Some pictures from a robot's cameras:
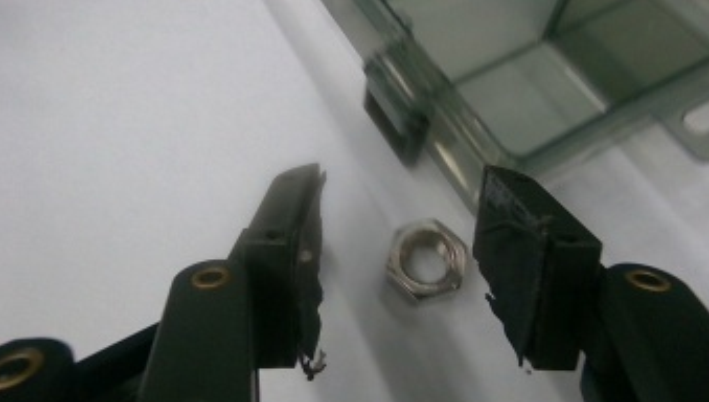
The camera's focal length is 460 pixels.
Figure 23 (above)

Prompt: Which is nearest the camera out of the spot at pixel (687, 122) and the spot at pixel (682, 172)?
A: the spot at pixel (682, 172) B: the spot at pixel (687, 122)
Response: B

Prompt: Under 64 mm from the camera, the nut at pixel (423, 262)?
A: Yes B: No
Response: B

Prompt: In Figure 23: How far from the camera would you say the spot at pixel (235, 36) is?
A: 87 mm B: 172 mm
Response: B

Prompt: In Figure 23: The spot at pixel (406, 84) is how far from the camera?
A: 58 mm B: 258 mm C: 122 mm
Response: C

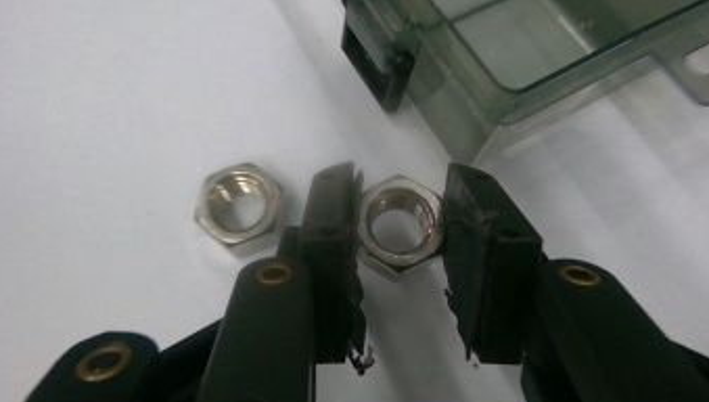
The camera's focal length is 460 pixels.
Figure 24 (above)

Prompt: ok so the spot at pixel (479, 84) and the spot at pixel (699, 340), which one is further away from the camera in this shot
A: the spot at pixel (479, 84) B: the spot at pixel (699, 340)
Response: B

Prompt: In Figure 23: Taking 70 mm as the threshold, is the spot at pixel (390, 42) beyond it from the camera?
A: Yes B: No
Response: A

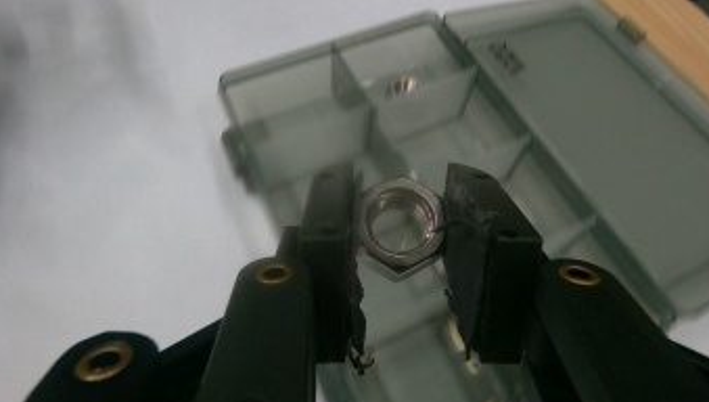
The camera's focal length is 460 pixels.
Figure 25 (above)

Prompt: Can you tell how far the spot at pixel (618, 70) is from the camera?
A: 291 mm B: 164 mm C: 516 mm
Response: A

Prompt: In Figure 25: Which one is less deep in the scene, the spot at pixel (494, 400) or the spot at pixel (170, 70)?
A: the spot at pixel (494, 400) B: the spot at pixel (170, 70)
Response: A

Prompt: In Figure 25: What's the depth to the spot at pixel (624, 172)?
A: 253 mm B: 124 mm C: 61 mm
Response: A

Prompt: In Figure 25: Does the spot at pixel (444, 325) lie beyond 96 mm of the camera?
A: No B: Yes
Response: B

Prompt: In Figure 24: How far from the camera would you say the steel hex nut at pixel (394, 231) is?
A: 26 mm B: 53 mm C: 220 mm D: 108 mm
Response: D

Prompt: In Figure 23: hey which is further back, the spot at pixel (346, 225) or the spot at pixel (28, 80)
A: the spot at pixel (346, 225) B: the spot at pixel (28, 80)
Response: B

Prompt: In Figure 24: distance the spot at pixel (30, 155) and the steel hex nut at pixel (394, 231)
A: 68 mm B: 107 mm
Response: B

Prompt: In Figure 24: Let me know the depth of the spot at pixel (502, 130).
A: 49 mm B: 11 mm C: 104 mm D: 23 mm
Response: C

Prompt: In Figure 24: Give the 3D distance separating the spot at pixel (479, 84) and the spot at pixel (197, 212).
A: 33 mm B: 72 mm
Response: B

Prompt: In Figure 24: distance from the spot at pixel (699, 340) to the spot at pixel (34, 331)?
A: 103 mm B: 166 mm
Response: B

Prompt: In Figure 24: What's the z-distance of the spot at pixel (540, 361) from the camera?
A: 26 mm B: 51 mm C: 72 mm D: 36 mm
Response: C

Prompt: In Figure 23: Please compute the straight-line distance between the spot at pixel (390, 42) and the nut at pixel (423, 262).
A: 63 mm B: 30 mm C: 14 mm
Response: A

